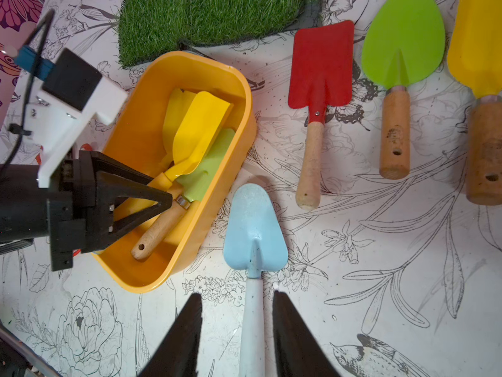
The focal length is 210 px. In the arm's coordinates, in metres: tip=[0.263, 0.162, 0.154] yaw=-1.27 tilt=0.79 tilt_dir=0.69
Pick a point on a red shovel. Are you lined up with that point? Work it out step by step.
Red shovel: at (323, 49)
Where the gripper would land, going straight down: (286, 270)
Error right in the image ≈ 0.056 m
Error up in the image ≈ 0.228 m
Image right, in the arm's axes = (cos(yaw), sin(yaw)) = (cos(-1.27), sin(-1.27)) = (0.296, -0.955)
Image up, in the arm's axes = (-sin(yaw), cos(yaw)) = (0.955, 0.296)
Move = error right * image right + error up * image up = 0.056 * (0.296, -0.955) + 0.228 * (0.955, 0.296) = (0.234, 0.014) m
New position = tip + move = (0.263, 0.162) + (0.234, 0.014) = (0.497, 0.176) m
Distance to move = sqrt(0.234^2 + 0.014^2) = 0.234 m
Lined up (within 0.02 m)? 0.234 >= 0.02, so no
